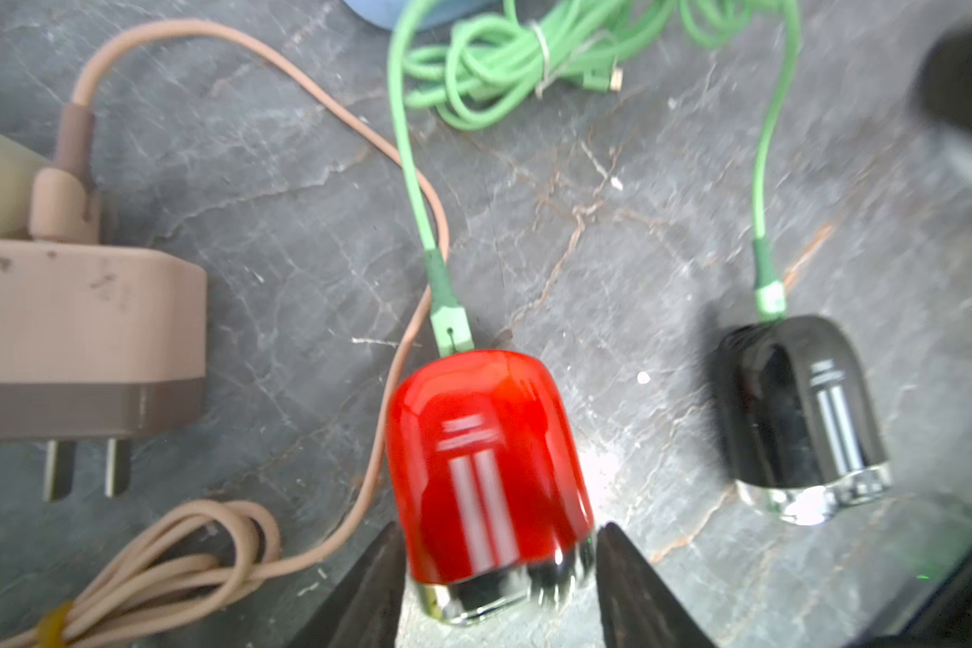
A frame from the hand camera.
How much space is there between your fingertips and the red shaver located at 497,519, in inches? Roughly 0.2 in
